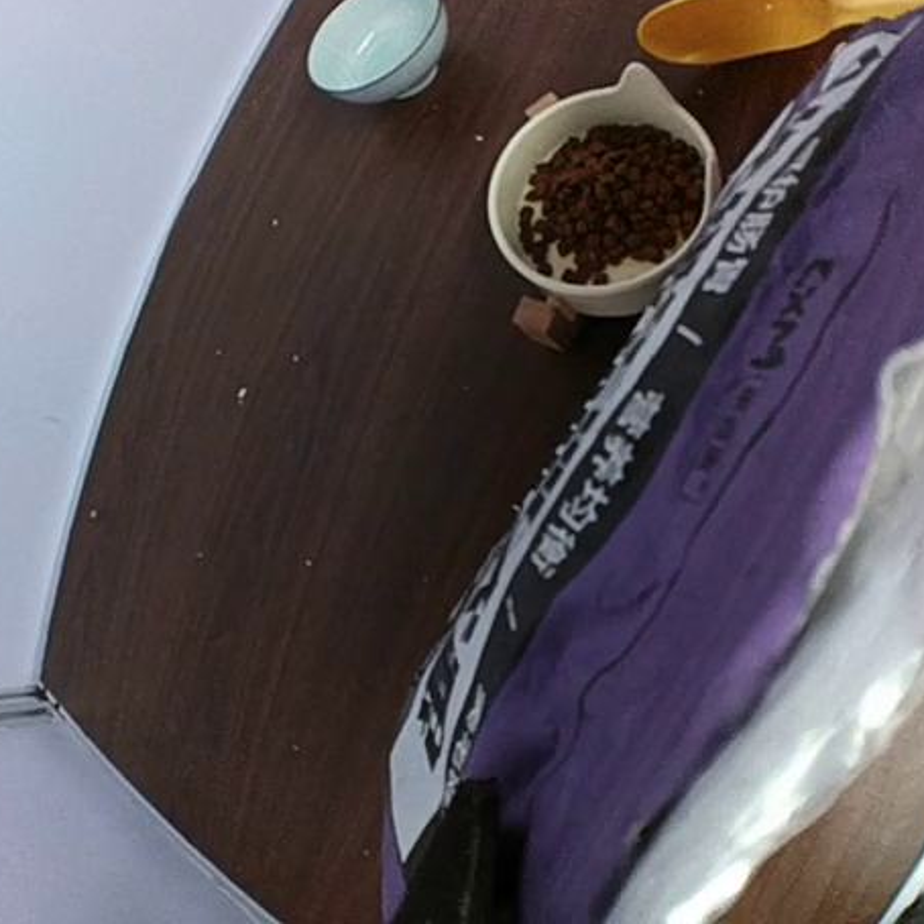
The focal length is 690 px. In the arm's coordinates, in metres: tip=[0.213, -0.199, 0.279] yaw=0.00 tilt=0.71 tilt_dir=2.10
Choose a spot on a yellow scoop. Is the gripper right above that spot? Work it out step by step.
Yellow scoop: pixel (768, 7)
Spot straight below the gripper: (722, 643)
Offset right in the picture ~ 0.066 m
Offset up in the picture ~ 0.357 m
Picture right, in the arm's axes = (cos(yaw), sin(yaw)) = (cos(0.00), sin(0.00)) = (1.000, 0.000)
Picture up, in the arm's axes = (-sin(yaw), cos(yaw)) = (0.000, 1.000)
Move = offset right * picture right + offset up * picture up = 0.066 * (1.000, 0.000) + 0.357 * (0.000, 1.000) = (0.066, 0.357) m
Goal = tip + move = (0.213, -0.199) + (0.066, 0.357) = (0.279, 0.158) m
Distance to move = sqrt(0.066**2 + 0.357**2) = 0.363 m
Lined up (within 0.02 m)? 0.363 >= 0.02, so no
